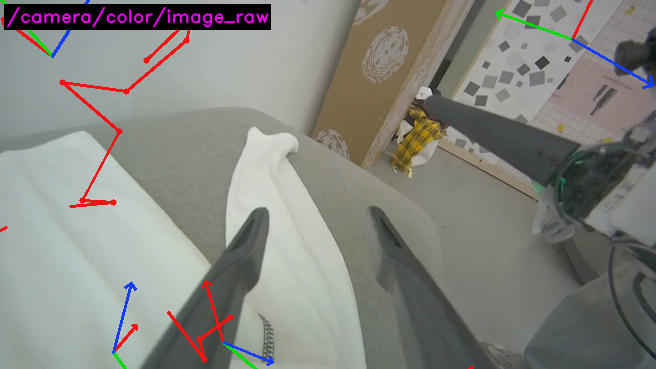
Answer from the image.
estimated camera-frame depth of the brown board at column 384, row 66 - 33.0 inches
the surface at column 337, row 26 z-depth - 35.1 inches
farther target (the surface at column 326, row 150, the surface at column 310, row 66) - The surface at column 310, row 66
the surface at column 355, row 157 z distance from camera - 39.4 inches
